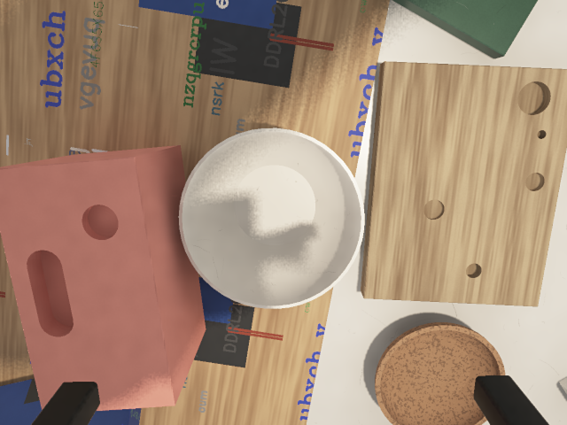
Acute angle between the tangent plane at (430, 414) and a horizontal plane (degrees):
38°
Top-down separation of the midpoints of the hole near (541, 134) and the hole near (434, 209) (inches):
3 inches
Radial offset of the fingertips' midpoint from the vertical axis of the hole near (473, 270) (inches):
5 inches
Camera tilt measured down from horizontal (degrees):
78°
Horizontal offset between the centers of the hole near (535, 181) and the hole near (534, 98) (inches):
2 inches
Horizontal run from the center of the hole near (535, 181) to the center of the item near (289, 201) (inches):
6 inches
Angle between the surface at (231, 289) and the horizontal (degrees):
85°
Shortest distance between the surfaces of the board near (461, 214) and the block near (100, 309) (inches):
4 inches
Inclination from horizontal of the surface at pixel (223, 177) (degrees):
49°
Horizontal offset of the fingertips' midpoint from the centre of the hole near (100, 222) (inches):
3 inches
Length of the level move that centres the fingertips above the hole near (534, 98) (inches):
6 inches
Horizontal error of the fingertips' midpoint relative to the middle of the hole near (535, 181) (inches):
6 inches
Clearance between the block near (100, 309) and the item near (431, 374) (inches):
4 inches
